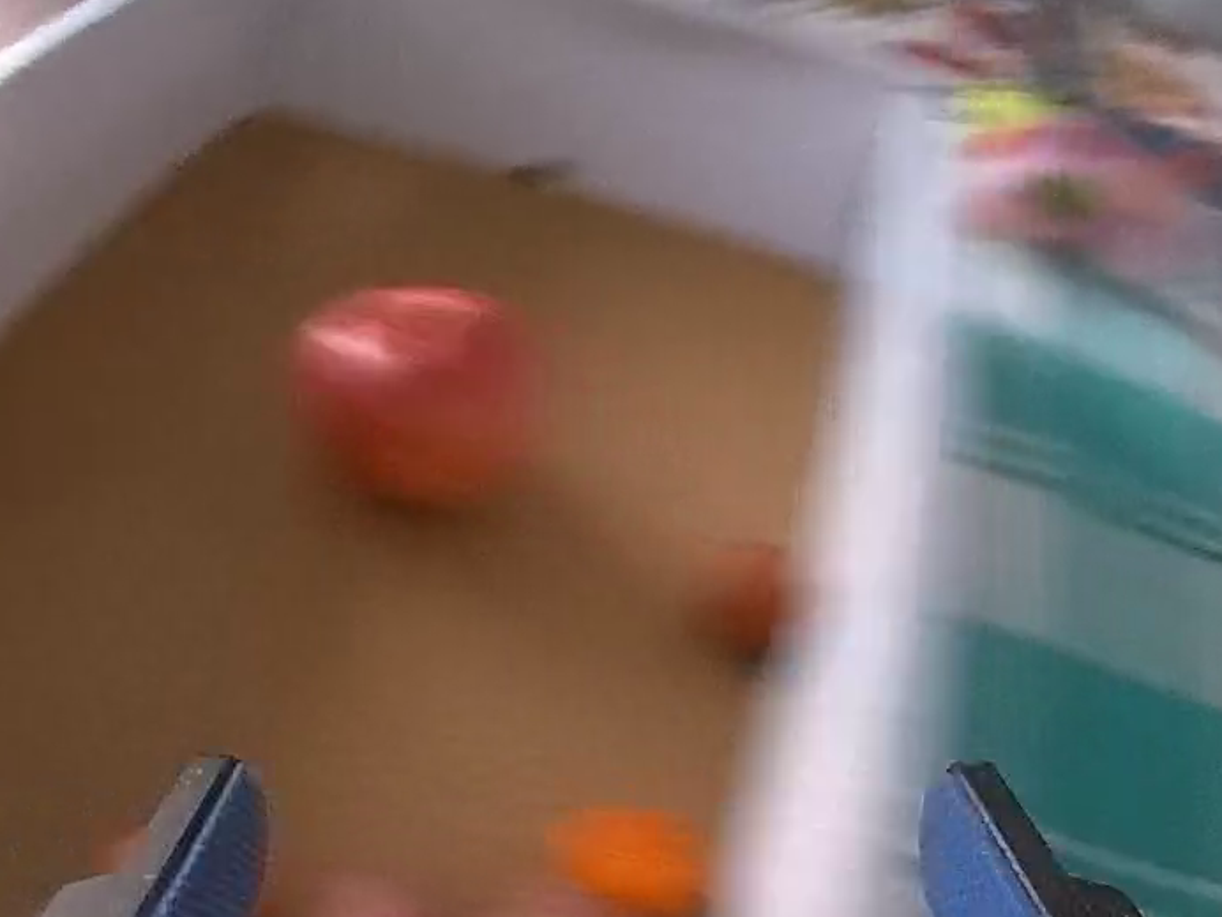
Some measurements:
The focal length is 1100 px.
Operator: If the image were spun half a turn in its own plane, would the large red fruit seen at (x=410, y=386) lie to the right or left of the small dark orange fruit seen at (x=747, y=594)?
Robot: right
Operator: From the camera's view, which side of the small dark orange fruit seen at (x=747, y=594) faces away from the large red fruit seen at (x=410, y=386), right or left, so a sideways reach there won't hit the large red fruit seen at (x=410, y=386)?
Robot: right
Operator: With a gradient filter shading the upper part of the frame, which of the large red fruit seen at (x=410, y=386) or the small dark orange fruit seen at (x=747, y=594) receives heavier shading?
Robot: the large red fruit
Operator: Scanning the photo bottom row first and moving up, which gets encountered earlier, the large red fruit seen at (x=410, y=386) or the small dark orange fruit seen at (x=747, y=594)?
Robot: the small dark orange fruit
